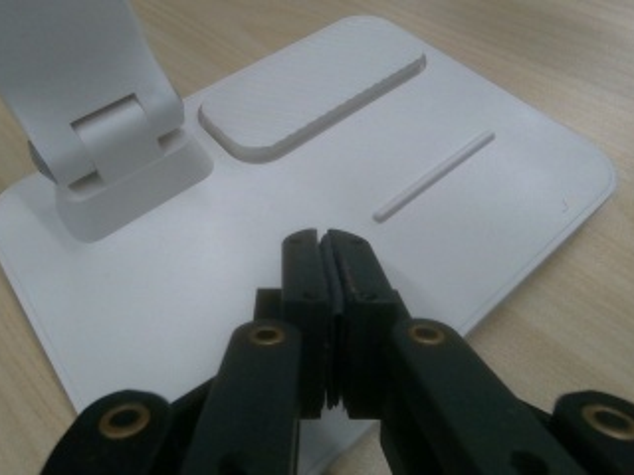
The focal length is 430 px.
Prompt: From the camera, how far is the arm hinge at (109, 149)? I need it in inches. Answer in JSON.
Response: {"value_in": 4.3}

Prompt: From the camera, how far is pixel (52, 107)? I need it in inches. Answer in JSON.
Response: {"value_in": 3.9}

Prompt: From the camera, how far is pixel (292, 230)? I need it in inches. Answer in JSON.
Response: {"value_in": 4.9}

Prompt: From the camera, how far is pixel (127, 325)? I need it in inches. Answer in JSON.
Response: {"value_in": 4.2}

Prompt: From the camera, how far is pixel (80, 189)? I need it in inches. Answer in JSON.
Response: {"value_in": 4.4}

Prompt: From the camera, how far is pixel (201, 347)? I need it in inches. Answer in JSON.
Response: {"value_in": 4.1}

